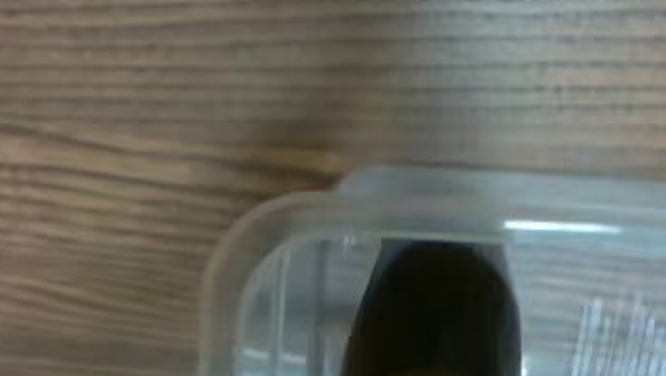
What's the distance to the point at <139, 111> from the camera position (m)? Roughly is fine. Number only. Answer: 0.20
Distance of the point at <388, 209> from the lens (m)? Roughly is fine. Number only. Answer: 0.20
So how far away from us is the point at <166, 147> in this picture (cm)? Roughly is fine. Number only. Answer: 21
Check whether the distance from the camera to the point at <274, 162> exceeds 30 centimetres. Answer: no
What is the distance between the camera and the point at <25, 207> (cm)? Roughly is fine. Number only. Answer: 21
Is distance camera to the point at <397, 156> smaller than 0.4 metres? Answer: yes
